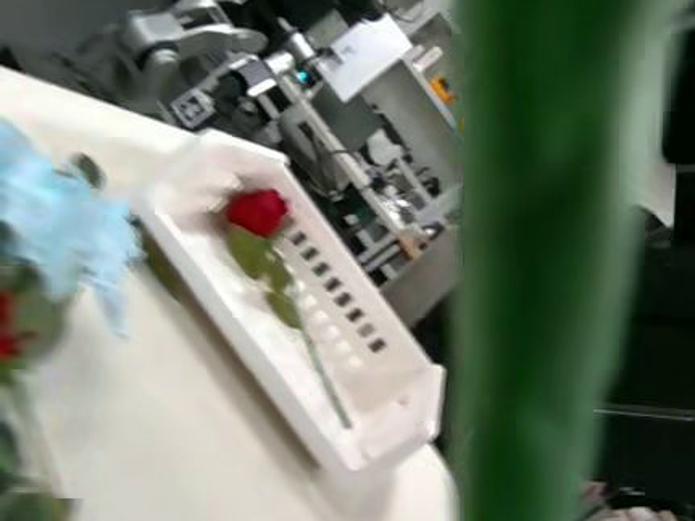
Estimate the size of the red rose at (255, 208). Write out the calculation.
Physical size ≈ 6.9 cm
Opposite edges: (234, 198), (285, 222)
Apparent size = √((285 − 234)² + (222 − 198)²) = 56 px
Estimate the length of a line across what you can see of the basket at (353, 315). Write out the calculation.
Physical size ≈ 35.9 cm
Opposite edges: (182, 151), (409, 454)
Apparent size = √((409 − 182)² + (454 − 151)²) = 379 px
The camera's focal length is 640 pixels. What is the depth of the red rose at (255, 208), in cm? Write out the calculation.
Depth = focal length × physical size / apparent size = 640 × 6.9 / 56 = 78.9 cm
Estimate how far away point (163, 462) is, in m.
0.430
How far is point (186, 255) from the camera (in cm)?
58.5
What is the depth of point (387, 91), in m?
5.847
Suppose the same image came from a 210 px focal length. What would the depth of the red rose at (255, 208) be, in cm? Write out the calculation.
Depth = focal length × physical size / apparent size = 210 × 6.9 / 56 = 25.9 cm
